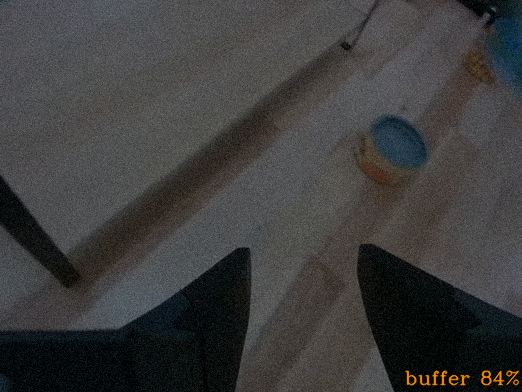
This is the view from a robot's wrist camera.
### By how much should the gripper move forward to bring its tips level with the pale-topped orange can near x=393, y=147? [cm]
24.7 centimetres

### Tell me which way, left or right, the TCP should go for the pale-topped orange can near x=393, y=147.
right

